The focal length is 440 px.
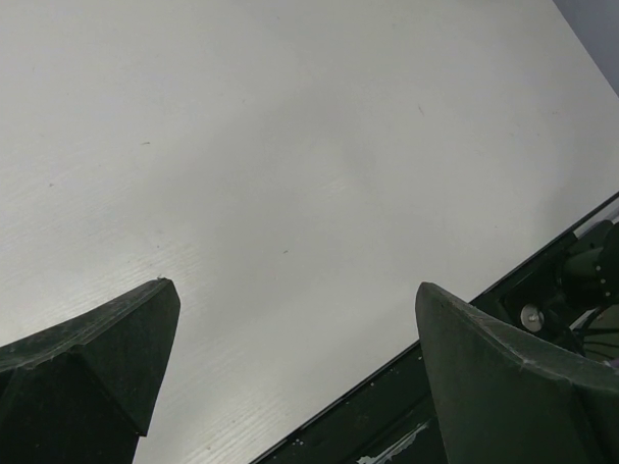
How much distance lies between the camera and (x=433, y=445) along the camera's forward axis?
41.9 centimetres

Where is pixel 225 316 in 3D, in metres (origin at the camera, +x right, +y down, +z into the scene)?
(-0.076, 0.077, 0.403)

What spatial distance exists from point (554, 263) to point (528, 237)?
41 millimetres

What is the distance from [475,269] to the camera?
1.592ft

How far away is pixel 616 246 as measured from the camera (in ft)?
1.397

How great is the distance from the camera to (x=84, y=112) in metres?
0.416

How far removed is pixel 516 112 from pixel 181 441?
529 mm

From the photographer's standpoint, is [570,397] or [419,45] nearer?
[570,397]

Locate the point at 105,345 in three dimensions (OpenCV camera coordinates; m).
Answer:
(-0.046, 0.025, 0.098)

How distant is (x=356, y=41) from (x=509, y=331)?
0.488 metres

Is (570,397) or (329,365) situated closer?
(570,397)

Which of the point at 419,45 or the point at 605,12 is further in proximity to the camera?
the point at 605,12

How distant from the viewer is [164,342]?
0.138m

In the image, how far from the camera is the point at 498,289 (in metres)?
0.486

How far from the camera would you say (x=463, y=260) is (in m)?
0.484

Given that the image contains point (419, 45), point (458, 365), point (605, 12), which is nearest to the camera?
point (458, 365)

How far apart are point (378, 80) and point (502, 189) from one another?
19.4 cm

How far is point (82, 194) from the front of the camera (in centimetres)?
39.7

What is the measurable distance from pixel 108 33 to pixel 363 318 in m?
0.381

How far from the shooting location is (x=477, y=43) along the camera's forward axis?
57.1cm

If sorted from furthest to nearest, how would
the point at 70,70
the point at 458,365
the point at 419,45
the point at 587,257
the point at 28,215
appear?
the point at 419,45 → the point at 587,257 → the point at 70,70 → the point at 28,215 → the point at 458,365

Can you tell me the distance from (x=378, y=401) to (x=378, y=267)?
13.0 cm

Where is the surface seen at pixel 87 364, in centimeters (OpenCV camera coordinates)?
(-4.6, 2.7, 9.0)
